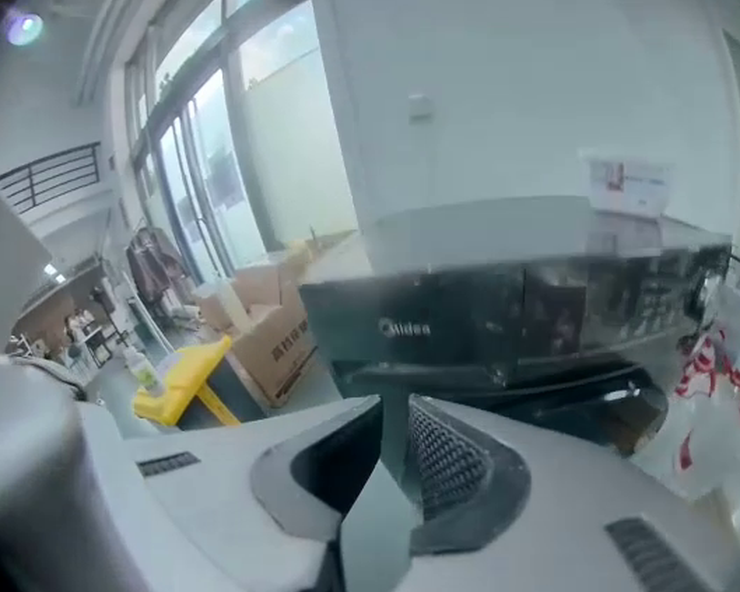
Of the two, the surface at x=437, y=346 and the surface at x=325, y=398, the farther is the surface at x=325, y=398.
The depth of the surface at x=280, y=165 exceeds that of the surface at x=360, y=339 by 44.5 inches.
The estimated depth of the surface at x=523, y=167 from the camera is 24.9 inches.
In this image, the depth of the surface at x=232, y=203 is roughly 65.8 inches.
The surface at x=231, y=146 lies at roughly 54.8 inches from the camera.
The straight-line distance between the surface at x=280, y=165 and the surface at x=231, y=146 is 23.8 inches.
The actual distance between the surface at x=437, y=346 and the surface at x=232, y=203 is close to 85.3 inches.
